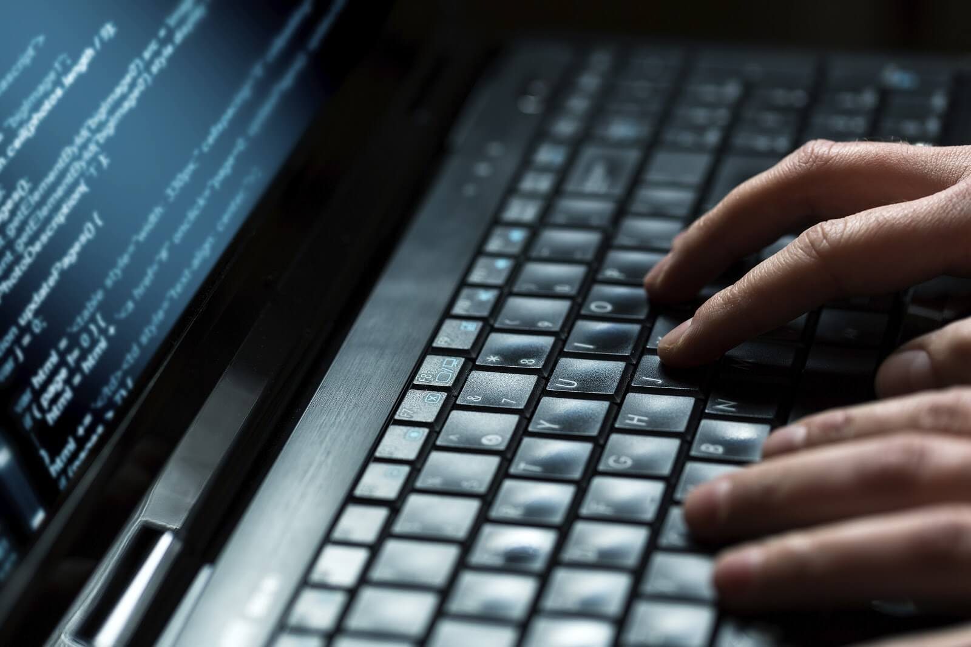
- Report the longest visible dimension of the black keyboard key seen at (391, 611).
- 1.5 cm
